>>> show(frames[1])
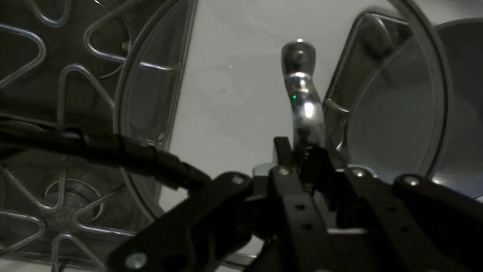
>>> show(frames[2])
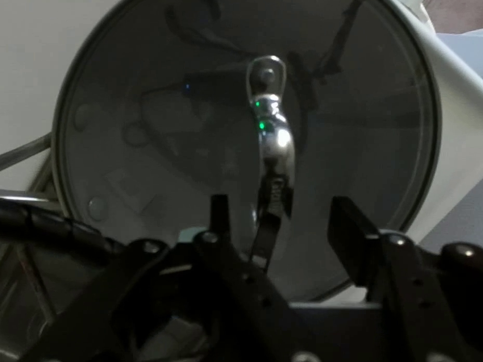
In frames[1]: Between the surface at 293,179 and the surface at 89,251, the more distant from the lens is the surface at 89,251.
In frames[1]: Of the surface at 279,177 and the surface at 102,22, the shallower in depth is the surface at 279,177.
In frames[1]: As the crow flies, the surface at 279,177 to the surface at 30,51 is 0.333 metres.
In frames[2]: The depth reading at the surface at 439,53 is 0.286 metres.
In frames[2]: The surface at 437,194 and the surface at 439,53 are 0.112 metres apart.
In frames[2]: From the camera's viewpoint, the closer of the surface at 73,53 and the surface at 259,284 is the surface at 259,284.
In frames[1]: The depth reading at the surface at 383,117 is 0.319 metres.
